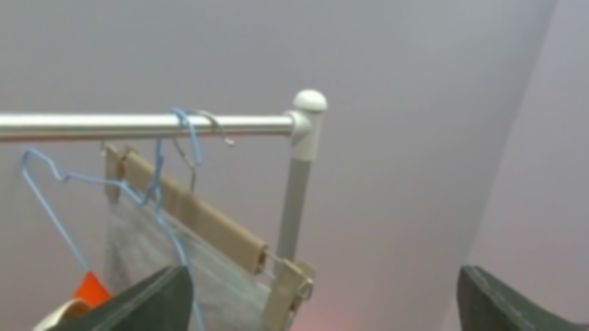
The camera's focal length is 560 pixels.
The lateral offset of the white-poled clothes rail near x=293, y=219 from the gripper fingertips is 1.8 inches left.
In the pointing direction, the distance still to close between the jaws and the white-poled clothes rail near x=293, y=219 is 10.8 inches.
